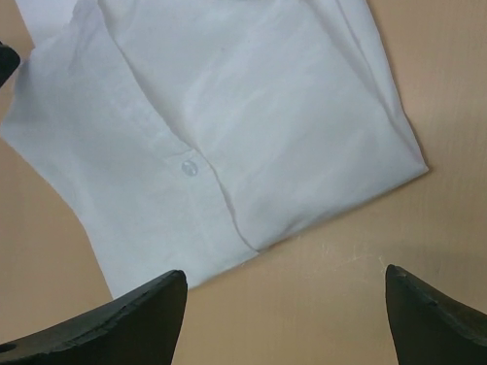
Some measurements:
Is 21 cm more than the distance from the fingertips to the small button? yes
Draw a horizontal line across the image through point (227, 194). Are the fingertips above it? no
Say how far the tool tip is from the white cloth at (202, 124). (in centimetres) 15.6 cm
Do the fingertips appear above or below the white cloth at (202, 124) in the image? below
